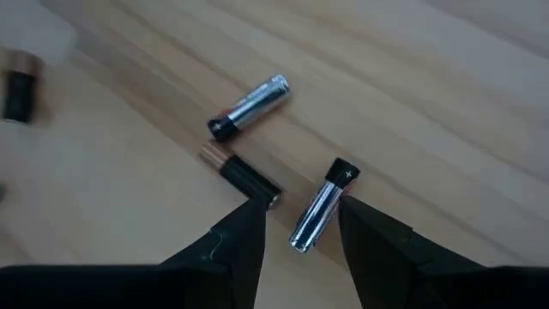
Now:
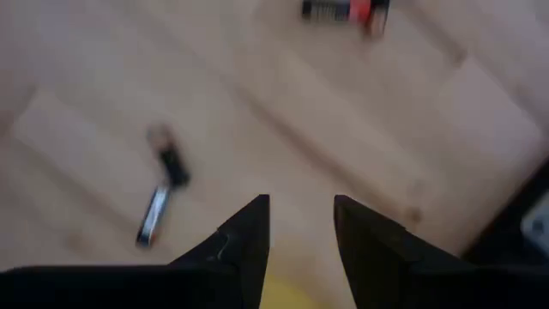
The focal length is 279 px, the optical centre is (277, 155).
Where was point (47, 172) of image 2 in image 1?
out of view
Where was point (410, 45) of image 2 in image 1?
out of view
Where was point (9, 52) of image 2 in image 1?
out of view
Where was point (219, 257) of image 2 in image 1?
on the gripper
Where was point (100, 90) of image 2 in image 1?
out of view
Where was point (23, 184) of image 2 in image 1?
out of view
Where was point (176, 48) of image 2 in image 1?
out of view
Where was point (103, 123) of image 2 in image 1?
out of view
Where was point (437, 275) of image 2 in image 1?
on the gripper
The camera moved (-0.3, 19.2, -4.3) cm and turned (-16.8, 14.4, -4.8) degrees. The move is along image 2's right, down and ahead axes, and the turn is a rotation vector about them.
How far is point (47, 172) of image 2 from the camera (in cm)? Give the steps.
Same point in image 1: out of view, so can't triangulate
Estimated depth ~ 21.2 cm
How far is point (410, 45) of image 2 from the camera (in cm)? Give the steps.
Same point in image 1: out of view, so can't triangulate
Estimated depth ~ 21.2 cm
